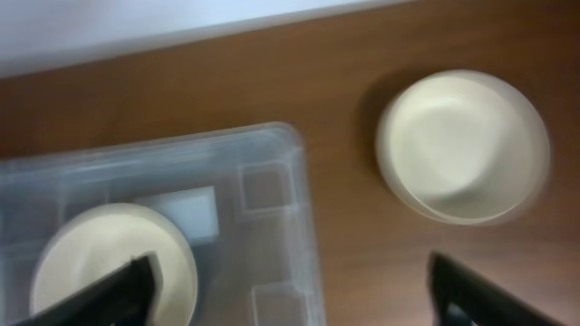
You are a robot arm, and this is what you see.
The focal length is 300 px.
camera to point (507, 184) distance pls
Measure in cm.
40.0
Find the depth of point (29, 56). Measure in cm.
49.8
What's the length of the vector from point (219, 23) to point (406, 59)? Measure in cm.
30.9
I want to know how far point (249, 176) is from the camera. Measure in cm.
44.6
